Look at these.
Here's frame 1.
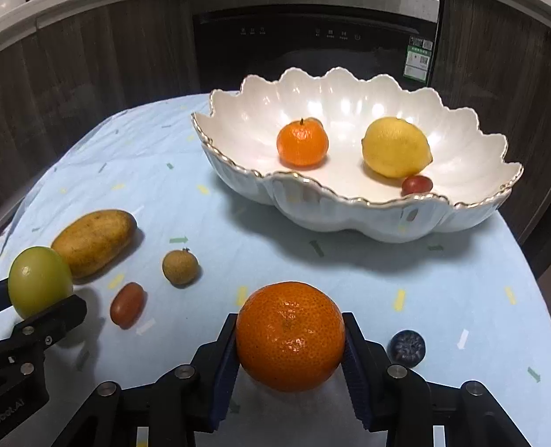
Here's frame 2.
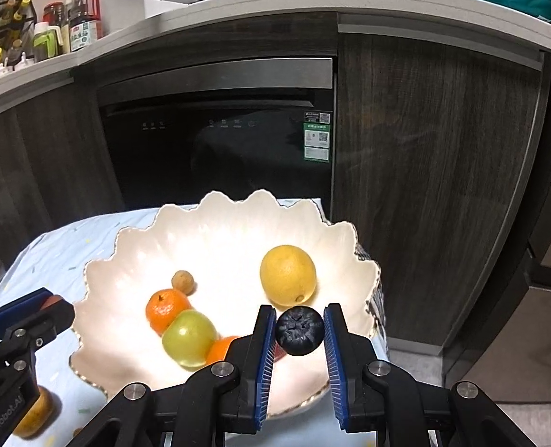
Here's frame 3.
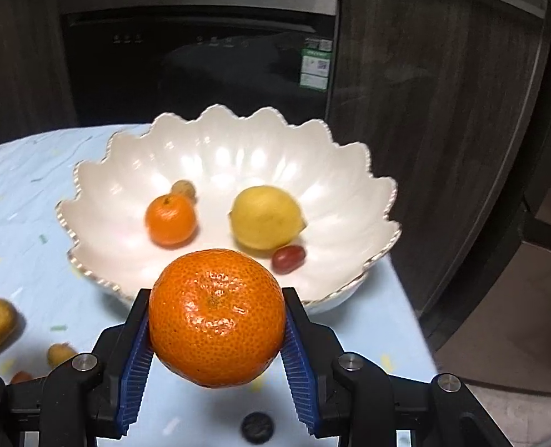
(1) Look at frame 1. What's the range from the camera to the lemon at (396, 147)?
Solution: approximately 19.7 cm
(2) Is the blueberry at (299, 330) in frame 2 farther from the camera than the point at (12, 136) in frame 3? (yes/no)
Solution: no
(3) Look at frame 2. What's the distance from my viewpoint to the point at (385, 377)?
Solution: approximately 6.8 cm
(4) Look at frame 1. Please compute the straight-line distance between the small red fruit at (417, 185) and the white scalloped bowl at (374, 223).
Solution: approximately 9.8 cm
